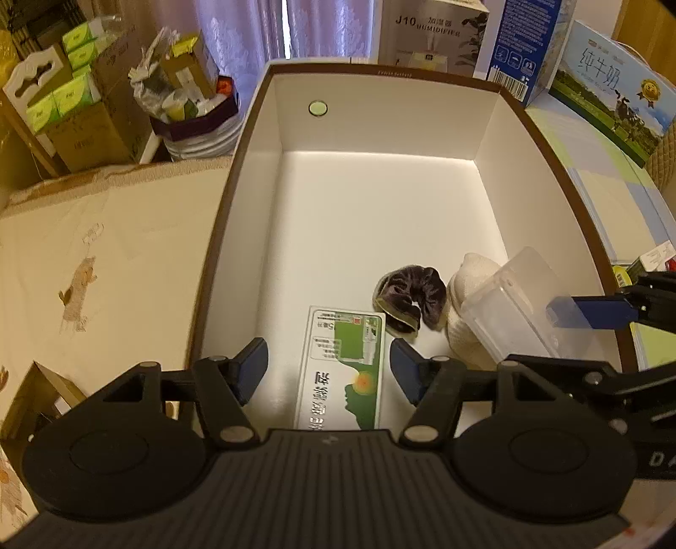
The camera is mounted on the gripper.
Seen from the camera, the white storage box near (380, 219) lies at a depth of 31 cm.
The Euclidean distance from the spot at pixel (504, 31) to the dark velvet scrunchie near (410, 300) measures 50 cm.
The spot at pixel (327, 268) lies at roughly 28 cm from the camera.
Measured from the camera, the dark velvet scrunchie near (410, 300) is 23 cm away.
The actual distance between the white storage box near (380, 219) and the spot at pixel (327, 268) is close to 8 cm.
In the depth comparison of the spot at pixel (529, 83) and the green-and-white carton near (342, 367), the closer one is the green-and-white carton near (342, 367).
